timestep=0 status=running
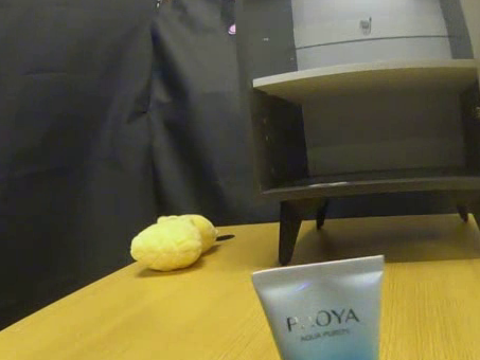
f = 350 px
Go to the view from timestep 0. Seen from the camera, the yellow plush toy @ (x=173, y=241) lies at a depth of 57.1 centimetres.
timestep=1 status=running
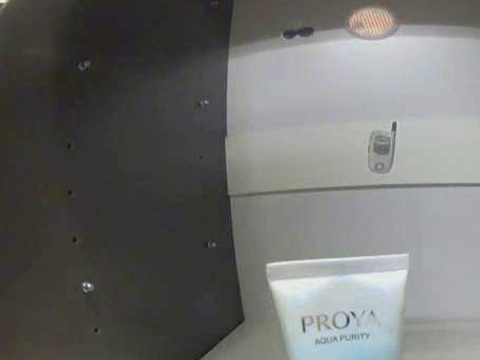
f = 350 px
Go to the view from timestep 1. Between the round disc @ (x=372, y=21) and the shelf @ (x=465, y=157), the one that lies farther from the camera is the round disc.
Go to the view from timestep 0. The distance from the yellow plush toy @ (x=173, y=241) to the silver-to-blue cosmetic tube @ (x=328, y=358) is 49.0 centimetres.
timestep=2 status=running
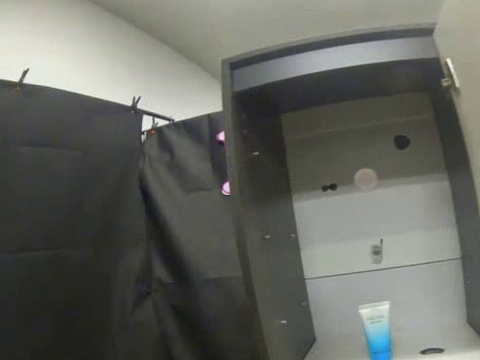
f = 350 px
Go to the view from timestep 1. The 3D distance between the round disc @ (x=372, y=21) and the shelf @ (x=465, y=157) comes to 20.5 centimetres.
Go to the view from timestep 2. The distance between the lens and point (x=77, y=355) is 79.8 centimetres.
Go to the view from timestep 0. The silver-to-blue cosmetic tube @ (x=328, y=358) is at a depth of 10.4 centimetres.
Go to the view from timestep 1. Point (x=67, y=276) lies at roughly 18.1 centimetres from the camera.
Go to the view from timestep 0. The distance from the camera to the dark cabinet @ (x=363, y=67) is 43.2 centimetres.
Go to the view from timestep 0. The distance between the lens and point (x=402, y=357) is 20.2 centimetres.
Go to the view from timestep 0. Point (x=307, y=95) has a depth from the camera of 59.9 centimetres.
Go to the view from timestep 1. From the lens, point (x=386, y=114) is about 31.0 centimetres away.
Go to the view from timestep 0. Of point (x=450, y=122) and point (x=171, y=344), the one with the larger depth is point (x=450, y=122).
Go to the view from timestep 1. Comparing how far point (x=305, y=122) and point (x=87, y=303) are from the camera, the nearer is point (x=87, y=303).
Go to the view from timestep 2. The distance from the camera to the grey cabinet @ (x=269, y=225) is 58.7 centimetres.
